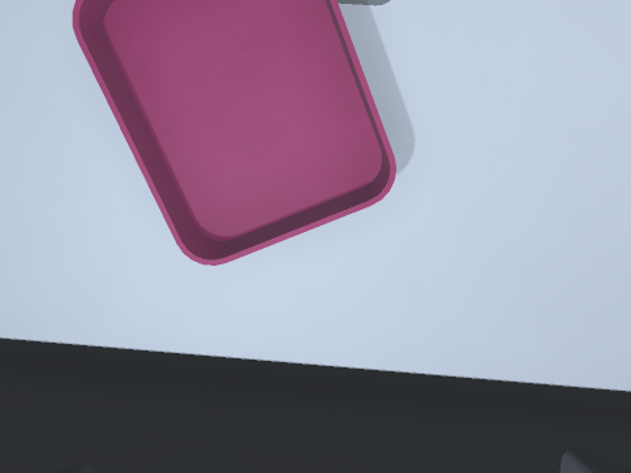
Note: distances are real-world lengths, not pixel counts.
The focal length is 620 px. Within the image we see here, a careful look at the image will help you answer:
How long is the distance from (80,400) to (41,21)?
0.27m

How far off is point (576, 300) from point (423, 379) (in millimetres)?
146

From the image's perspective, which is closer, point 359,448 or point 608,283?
point 359,448

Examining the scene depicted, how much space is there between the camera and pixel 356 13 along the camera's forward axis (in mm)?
421

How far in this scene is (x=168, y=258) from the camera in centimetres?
46.5

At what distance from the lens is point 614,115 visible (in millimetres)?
440

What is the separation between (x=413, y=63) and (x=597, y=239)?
0.19m

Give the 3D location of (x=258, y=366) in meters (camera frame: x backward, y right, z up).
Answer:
(-0.534, -0.049, -0.113)

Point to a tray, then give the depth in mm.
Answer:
(237, 85), 429 mm

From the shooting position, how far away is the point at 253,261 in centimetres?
46.6

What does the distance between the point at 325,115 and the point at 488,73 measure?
115mm

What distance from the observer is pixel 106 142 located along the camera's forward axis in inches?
17.40

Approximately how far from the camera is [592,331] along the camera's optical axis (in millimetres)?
483

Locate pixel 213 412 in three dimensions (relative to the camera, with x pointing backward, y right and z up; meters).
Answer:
(-0.457, -0.076, -0.131)

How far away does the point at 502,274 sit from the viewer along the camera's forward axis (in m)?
0.47

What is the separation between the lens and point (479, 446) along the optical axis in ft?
1.47
